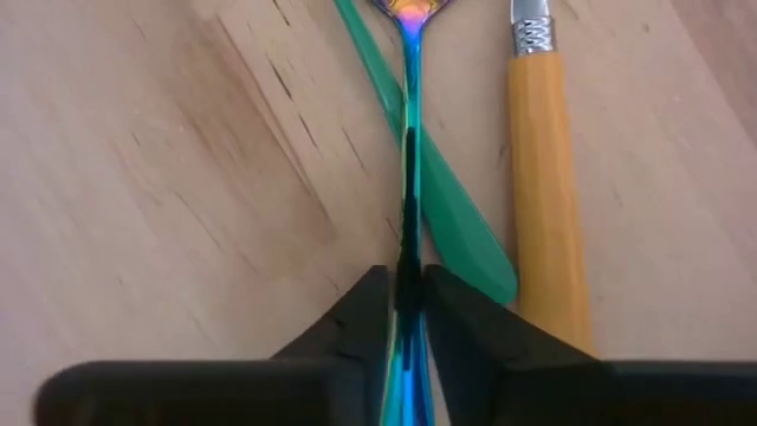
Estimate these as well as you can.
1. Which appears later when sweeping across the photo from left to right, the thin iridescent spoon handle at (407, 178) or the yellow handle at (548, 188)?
the yellow handle
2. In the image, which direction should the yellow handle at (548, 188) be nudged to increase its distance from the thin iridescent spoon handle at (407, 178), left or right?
right
